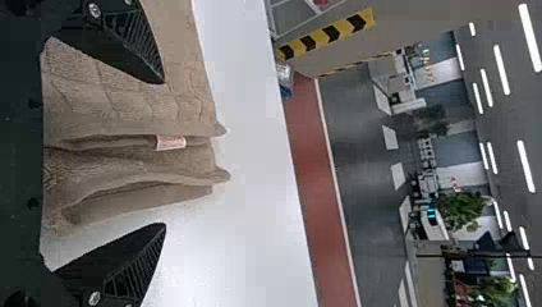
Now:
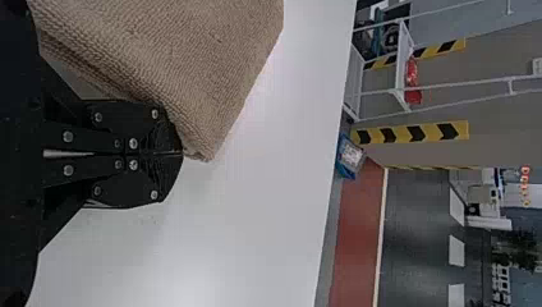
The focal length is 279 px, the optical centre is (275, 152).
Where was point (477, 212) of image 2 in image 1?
[398, 100]
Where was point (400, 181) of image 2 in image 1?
[330, 87]
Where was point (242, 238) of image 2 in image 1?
[217, 76]
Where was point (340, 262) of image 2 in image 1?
[301, 172]
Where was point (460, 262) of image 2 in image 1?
[395, 146]
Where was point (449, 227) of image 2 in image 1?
[380, 119]
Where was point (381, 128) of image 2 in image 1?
[300, 38]
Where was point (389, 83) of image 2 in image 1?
out of view
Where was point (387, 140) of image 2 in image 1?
[309, 47]
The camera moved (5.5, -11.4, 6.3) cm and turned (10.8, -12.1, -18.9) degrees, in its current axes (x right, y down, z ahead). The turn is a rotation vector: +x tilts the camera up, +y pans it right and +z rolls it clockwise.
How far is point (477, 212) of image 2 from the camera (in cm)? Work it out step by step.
In image 1: (398, 100)
Lens distortion: small
Without the rotation = (398, 100) rotated by (-10.8, 12.1, 18.9) degrees = (478, 208)
Shift in y = 208 - 212 = -4 px, too small to triangulate
Depth by eye ≈ 733.5 cm
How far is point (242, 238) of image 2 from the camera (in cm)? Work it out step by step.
In image 1: (217, 76)
Lens distortion: small
Without the rotation = (217, 76) rotated by (-10.8, 12.1, 18.9) degrees = (295, 126)
Shift in y = 126 - 238 = -112 px
Pixels from centre = 126 - 152 = -26 px
Depth = (focal length · move down - pixels from centre · move ahead) / shift = (279 · (-11.4) - (-26) · 6.3) / (-112) = (-3180.6 - (-163.8)) / (-112) = -3016.8 / (-112) = 26.9 cm
